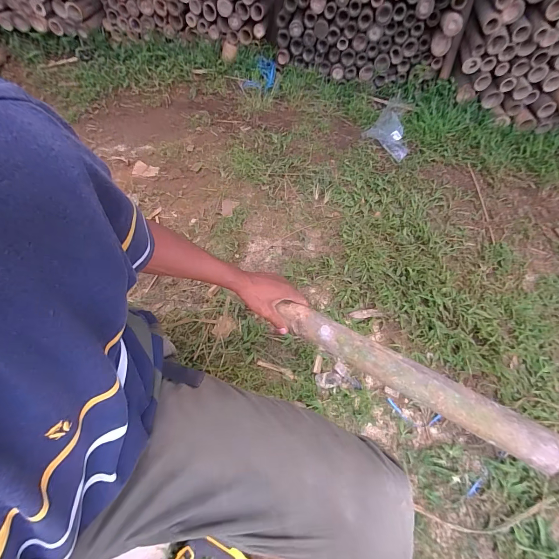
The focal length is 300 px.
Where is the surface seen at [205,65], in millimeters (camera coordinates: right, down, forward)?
(-351, -1018, 1425)

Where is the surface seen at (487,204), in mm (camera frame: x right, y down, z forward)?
(736, -264, 1062)

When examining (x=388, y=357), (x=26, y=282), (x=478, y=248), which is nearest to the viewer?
(x=26, y=282)

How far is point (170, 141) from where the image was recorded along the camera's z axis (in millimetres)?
1173

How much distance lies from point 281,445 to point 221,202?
829 millimetres

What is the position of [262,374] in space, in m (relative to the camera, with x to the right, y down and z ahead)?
(-0.042, 0.229, 0.735)

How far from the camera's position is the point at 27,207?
0.138 meters

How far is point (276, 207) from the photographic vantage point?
1010 mm

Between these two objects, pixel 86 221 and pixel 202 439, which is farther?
pixel 202 439

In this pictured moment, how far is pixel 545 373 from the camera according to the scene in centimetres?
74.2

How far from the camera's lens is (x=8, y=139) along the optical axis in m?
0.130

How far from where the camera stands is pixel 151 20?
1.428m

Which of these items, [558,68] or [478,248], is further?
[558,68]

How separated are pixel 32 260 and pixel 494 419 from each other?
1.850 feet

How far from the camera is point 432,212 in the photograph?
1.029 meters

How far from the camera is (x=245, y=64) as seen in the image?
1.423 meters

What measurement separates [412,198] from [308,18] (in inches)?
37.07

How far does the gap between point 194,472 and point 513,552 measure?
0.652 meters

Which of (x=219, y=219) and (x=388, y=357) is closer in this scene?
(x=388, y=357)

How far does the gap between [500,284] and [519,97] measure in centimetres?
102.1

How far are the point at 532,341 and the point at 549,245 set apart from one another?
0.409 metres

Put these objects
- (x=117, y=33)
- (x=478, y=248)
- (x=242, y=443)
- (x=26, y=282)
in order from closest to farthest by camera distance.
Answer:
(x=26, y=282), (x=242, y=443), (x=478, y=248), (x=117, y=33)

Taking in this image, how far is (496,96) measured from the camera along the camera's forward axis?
132.6 cm
